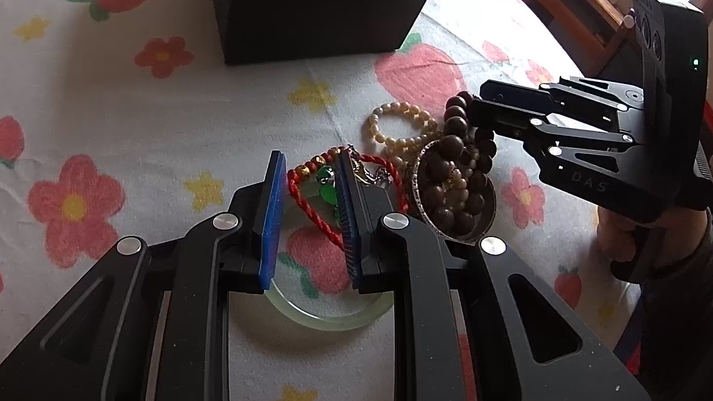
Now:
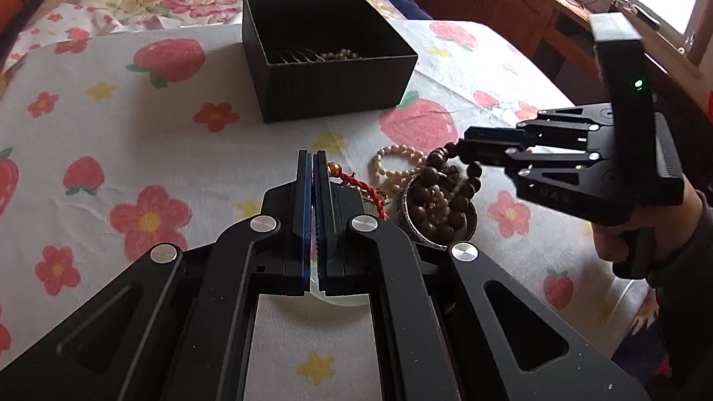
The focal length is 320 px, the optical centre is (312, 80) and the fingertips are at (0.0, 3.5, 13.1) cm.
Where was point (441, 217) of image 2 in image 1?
[457, 201]
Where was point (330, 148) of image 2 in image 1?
[311, 101]
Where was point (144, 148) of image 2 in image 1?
[71, 102]
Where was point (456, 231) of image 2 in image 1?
[474, 218]
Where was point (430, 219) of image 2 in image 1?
[444, 203]
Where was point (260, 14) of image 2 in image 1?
out of view
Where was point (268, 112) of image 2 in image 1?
[231, 50]
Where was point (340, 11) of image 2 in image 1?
out of view
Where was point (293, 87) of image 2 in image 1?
[264, 17]
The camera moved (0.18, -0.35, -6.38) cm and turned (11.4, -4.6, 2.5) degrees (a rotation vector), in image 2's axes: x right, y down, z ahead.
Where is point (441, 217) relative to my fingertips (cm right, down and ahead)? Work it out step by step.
Match in image 1: (457, 201)
Lens distortion: large, but it has little effect on this depth
Without the rotation = (457, 201) rotated by (-11.4, 4.6, -2.5) degrees = (514, 280)
Disparity in x = 514 − 441 = 73 px
Pixels from centre = 514 − 312 = 202 px
Depth = (focal length × move right − pixels from centre × move ahead) ÷ disparity = (320 × 0.18 − 202 × (-6.38)) ÷ 73 = (57.6 − (-1288.76)) ÷ 73 = 1346.36 ÷ 73 = 18.4 cm
Right of the camera ≈ 8.6 cm
Down from the camera ≈ 9.0 cm
Offset = (right, down, depth) − fingertips = (8.6, 9.0, 18.4) − (0.0, 3.5, 13.1) = (8.6, 5.5, 5.3) cm
Would closing now pinch that exact spot? no
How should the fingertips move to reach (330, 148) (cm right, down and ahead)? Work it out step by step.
Match in image 1: (311, 101)
Lens distortion: small
Without the rotation = (311, 101) rotated by (-11.4, 4.6, -2.5) degrees = (340, 166)
Disparity in y = 166 − 148 = 18 px
Pixels from centre = 166 − 80 = 86 px
Depth = (focal length × move down − pixels from centre × move ahead) ÷ disparity = (320 × (-0.35) − 86 × (-6.38)) ÷ 18 = (-112 − (-548.68)) ÷ 18 = 436.68 ÷ 18 = 24.3 cm
Right of the camera = (x − centre x) × depth ÷ focal length = (330 − 312) × 24.3 ÷ 320 = 1.4 cm
Down from the camera = (y − centre y) × depth ÷ focal length = (148 − 80) × 24.3 ÷ 320 = 5.2 cm
Offset = (right, down, depth) − fingertips = (1.4, 5.2, 24.3) − (0.0, 3.5, 13.1) = (1.4, 1.7, 11.2) cm
Would closing now pinch that exact spot? no
